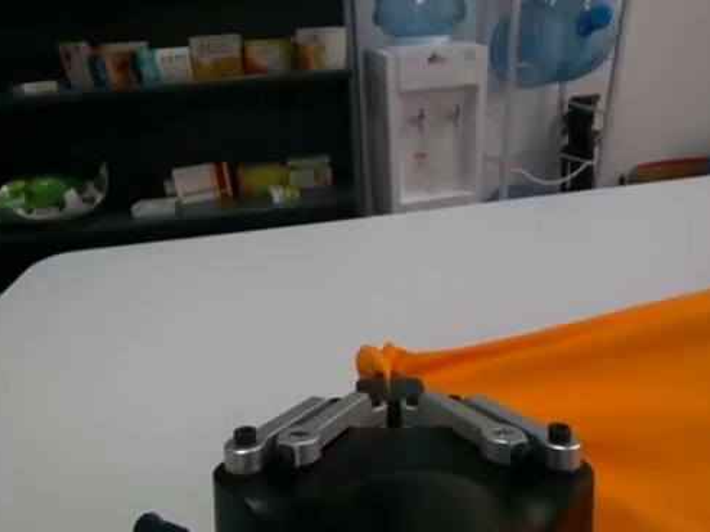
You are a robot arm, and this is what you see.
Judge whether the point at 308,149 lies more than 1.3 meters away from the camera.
yes
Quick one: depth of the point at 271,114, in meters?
1.621 meters
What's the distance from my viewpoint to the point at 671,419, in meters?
0.240 meters
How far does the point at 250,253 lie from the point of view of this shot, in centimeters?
42.4 centimeters
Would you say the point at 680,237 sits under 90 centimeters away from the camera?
yes
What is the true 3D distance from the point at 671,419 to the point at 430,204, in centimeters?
129.3 centimeters
